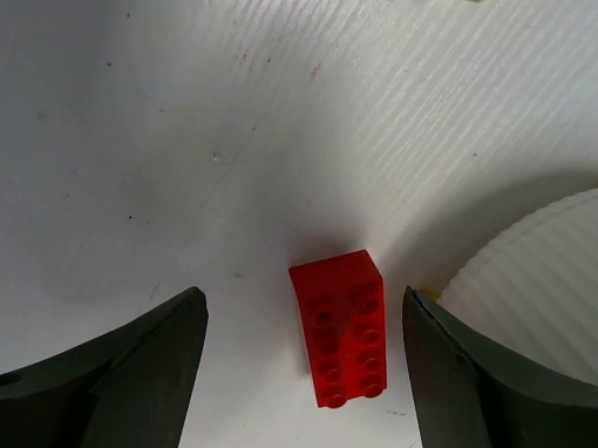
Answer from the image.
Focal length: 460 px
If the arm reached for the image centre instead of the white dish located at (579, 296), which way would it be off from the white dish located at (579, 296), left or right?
left
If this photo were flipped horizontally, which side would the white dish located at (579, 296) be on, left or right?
left
